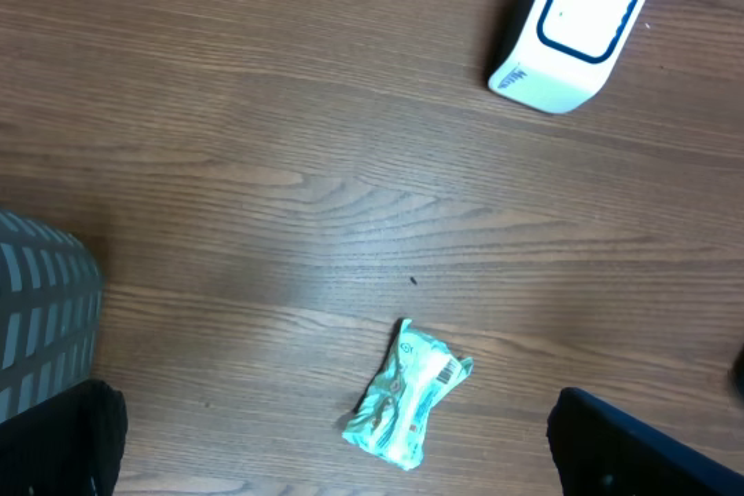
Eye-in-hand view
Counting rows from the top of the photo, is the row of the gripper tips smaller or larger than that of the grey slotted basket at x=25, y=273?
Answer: larger
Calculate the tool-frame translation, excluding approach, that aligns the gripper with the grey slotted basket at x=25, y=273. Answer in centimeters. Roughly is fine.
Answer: left: 15, then down: 4
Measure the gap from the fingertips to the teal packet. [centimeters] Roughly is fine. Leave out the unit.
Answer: 32
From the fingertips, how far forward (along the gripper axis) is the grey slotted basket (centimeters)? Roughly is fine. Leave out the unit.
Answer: 12
